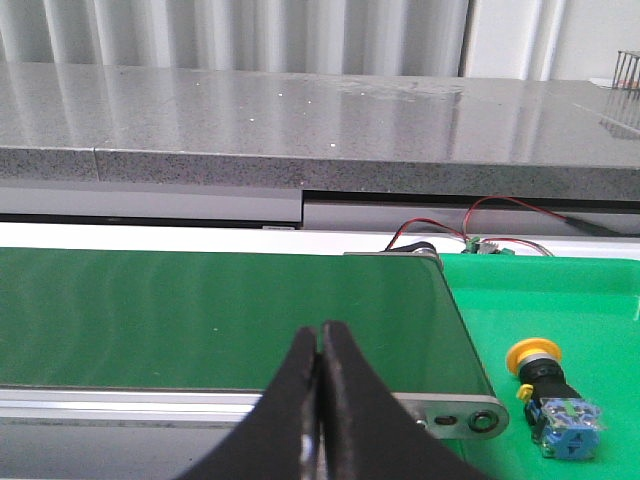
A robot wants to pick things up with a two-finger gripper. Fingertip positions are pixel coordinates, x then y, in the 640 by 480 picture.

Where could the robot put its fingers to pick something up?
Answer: [[505, 396], [605, 441]]

